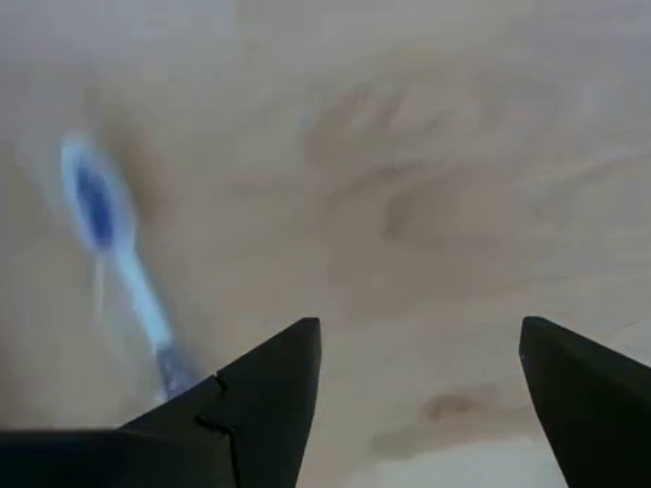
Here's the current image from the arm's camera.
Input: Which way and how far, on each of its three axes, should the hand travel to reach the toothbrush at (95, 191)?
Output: left by 94 mm, then up by 26 mm, then forward by 38 mm
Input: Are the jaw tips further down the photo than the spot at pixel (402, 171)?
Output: yes
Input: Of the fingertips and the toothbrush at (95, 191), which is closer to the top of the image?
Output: the toothbrush at (95, 191)
